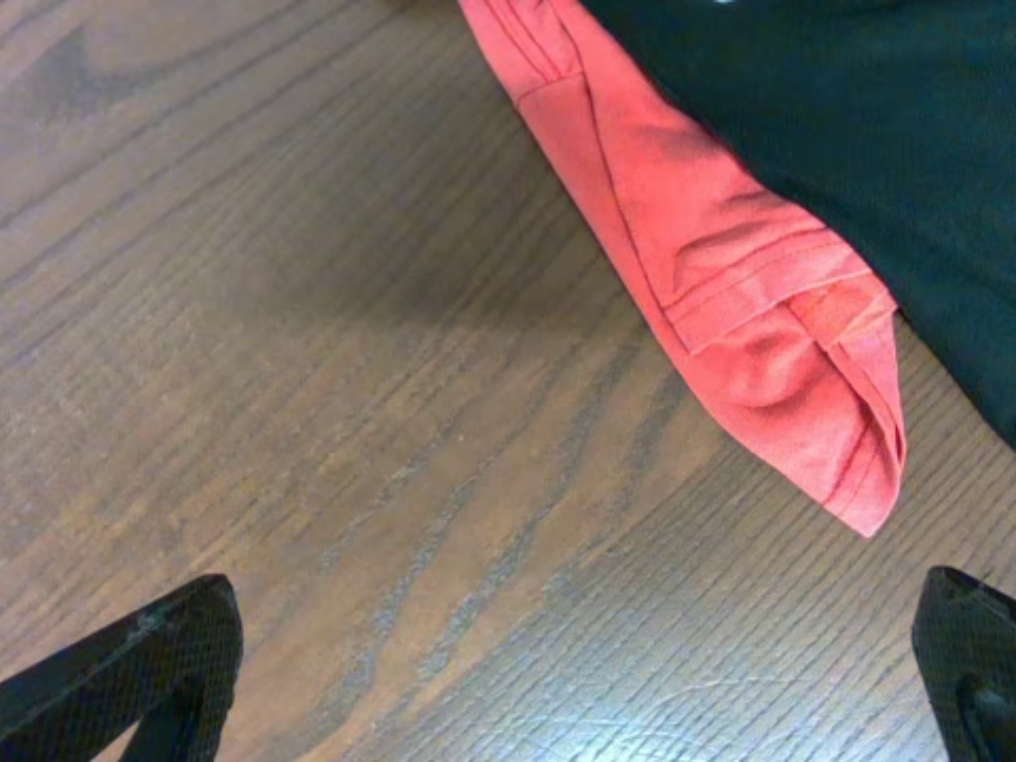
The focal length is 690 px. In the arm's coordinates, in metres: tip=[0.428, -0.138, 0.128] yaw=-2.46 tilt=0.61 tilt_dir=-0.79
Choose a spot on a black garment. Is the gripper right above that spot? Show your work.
Black garment: pixel (1012, 138)
Where the gripper would land: (602, 554)
Gap right in the picture ≈ 0.138 m
Gap up in the picture ≈ 0.137 m
Picture right, in the arm's axes = (cos(yaw), sin(yaw)) = (cos(-2.46), sin(-2.46)) = (-0.777, -0.630)
Picture up, in the arm's axes = (-sin(yaw), cos(yaw)) = (0.630, -0.777)
Move = gap right × picture right + gap up × picture up = 0.138 × (-0.777, -0.630) + 0.137 × (0.630, -0.777) = (-0.021, -0.193) m
New position = tip + move = (0.428, -0.138) + (-0.021, -0.193) = (0.407, -0.331) m
Distance to move = √((-0.021)² + (-0.193)²) = 0.194 m
Lined up (within 0.02 m)? 0.194 ≥ 0.02, so no
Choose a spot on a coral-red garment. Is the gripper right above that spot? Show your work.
Coral-red garment: pixel (763, 303)
Where the gripper would land: (602, 554)
Gap right in the picture ≈ 0.052 m
Gap up in the picture ≈ 0.078 m
Picture right, in the arm's axes = (cos(yaw), sin(yaw)) = (cos(-2.46), sin(-2.46)) = (-0.777, -0.630)
Picture up, in the arm's axes = (-sin(yaw), cos(yaw)) = (0.630, -0.777)
Move = gap right × picture right + gap up × picture up = 0.052 × (-0.777, -0.630) + 0.078 × (0.630, -0.777) = (0.009, -0.093) m
New position = tip + move = (0.428, -0.138) + (0.009, -0.093) = (0.437, -0.231) m
Distance to move = √(0.009² + (-0.093)²) = 0.093 m
Lined up (within 0.02 m)? 0.093 ≥ 0.02, so no
